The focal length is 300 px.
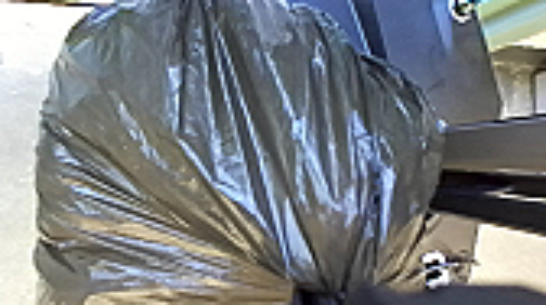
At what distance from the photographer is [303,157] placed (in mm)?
129

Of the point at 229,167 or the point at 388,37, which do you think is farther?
the point at 388,37

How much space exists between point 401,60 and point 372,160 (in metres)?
0.45

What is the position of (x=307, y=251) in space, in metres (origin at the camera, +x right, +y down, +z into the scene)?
(0.014, 0.040, 0.119)

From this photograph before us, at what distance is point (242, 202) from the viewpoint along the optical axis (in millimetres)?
125

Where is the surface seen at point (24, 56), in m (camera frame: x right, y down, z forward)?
(-0.470, -0.182, 0.557)

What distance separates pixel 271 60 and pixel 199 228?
0.278 ft

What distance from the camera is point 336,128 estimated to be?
0.441 ft

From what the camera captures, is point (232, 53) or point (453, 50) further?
point (453, 50)

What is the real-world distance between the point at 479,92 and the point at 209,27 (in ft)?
1.89

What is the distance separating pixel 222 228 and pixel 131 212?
0.158ft

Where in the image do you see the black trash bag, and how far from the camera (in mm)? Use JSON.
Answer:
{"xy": [235, 154], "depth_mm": 130}

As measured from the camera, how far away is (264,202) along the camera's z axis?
0.12 metres

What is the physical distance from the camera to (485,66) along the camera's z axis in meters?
0.55

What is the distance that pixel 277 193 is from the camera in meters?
0.12

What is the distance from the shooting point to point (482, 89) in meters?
0.55

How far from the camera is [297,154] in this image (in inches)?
5.07
